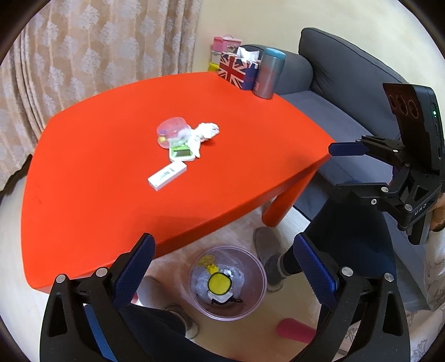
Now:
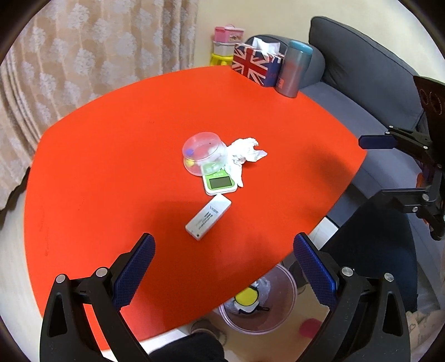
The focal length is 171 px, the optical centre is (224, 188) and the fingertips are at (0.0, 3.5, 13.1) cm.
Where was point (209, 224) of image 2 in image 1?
[166, 179]
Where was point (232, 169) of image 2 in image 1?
[192, 144]
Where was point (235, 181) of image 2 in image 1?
[193, 153]
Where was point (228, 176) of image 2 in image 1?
[189, 149]
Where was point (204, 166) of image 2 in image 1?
[172, 142]
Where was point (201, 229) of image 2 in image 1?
[159, 181]
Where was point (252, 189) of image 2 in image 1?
[207, 160]
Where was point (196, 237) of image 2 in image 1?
[155, 187]
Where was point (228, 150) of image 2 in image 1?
[192, 131]
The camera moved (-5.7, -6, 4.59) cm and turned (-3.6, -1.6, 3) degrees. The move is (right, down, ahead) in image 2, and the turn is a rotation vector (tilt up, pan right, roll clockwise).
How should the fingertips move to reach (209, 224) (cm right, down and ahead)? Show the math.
Same point in image 1: (166, 179)
Lens distortion: small
Without the rotation = (166, 179) rotated by (3.6, 1.6, -3) degrees = (170, 171)
Shift in y = 171 - 224 = -53 px
Pixels from centre = 171 - 188 = -17 px
Depth = (focal length * move down - pixels from centre * move ahead) / shift = (171 * (-6) - (-17) * 4.59) / (-53) = (-1026 - (-78.03)) / (-53) = -947.97 / (-53) = 17.9 cm
Right of the camera = (x - centre x) * depth / focal length = (209 - 224) * 17.9 / 171 = -1.6 cm
Down from the camera = (y - centre y) * depth / focal length = (224 - 188) * 17.9 / 171 = 3.8 cm
From the fingertips = (right, down, depth) - fingertips = (-1.6, 3.8, 17.9) - (0.0, 3.5, 13.1) = (-1.6, 0.3, 4.8) cm
Between the fingers? no
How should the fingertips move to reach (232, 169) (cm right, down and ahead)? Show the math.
Same point in image 1: (192, 144)
Lens distortion: small
Without the rotation = (192, 144) rotated by (3.6, 1.6, -3) degrees = (194, 134)
Shift in x = 194 - 232 = -38 px
Pixels from centre = 194 - 224 = -30 px
Depth = (focal length * move right - pixels from centre * move ahead) / shift = (171 * (-5.7) - (-30) * 4.59) / (-38) = (-974.7 - (-137.7)) / (-38) = -837 / (-38) = 22.0 cm
Right of the camera = (x - centre x) * depth / focal length = (232 - 224) * 22.0 / 171 = 1.0 cm
Down from the camera = (y - centre y) * depth / focal length = (169 - 188) * 22.0 / 171 = -2.4 cm
From the fingertips = (right, down, depth) - fingertips = (1.0, -2.4, 22.0) - (0.0, 3.5, 13.1) = (1.0, -5.9, 8.9) cm
Between the fingers? no
